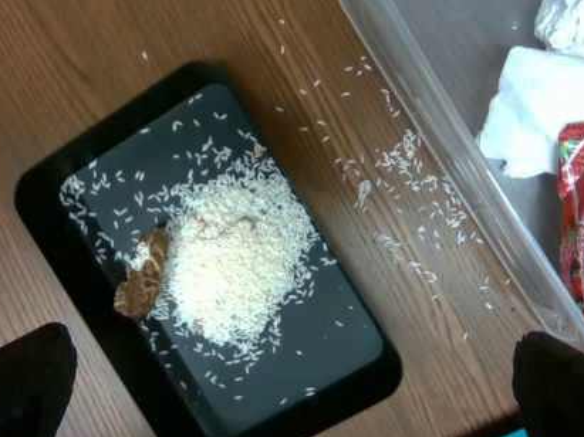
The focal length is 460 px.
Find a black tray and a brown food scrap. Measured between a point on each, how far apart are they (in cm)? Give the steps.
Black tray: pixel (334, 356), depth ≈ 36.0 cm
Brown food scrap: pixel (139, 290), depth ≈ 34.8 cm
Difference in the image plane ≈ 15.8 cm
Depth difference = 36.0 − 34.8 = 1.2 cm
Distance = √(difference in the image plane² + depth difference²) = √(15.8² + 1.2²) = 15.8 cm
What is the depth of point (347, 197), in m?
0.35
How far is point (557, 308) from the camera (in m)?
0.34
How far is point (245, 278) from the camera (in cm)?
36.0
